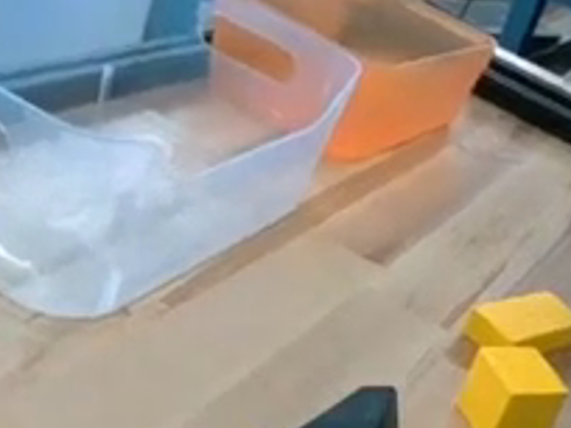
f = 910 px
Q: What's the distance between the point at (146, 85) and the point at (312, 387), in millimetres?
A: ~250 millimetres.
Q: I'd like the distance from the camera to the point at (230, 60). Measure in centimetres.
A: ~53.8 centimetres.
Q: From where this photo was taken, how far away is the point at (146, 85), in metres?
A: ~0.550 metres.
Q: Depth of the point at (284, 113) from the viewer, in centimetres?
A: ~52.6 centimetres.
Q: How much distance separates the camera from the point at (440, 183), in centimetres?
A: ~57.3 centimetres.
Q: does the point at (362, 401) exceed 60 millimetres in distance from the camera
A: Yes.
